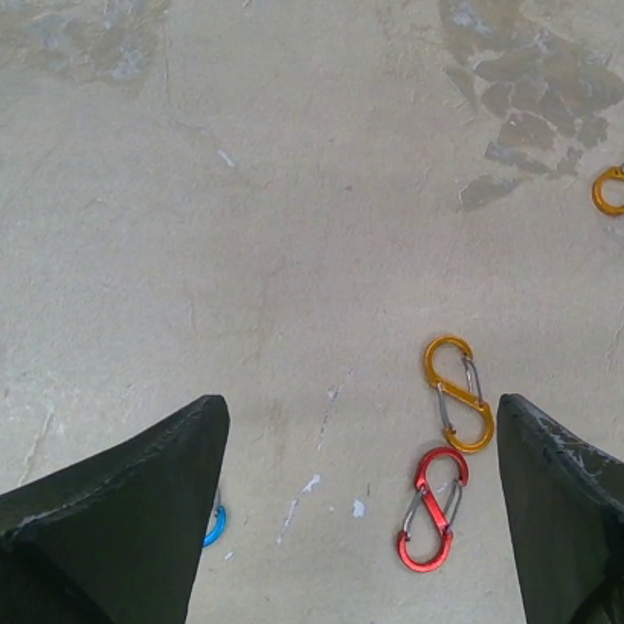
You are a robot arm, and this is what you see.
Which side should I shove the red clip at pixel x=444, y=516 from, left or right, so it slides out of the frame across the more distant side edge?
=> right
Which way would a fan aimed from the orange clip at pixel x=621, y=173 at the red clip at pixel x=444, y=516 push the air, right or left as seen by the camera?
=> left
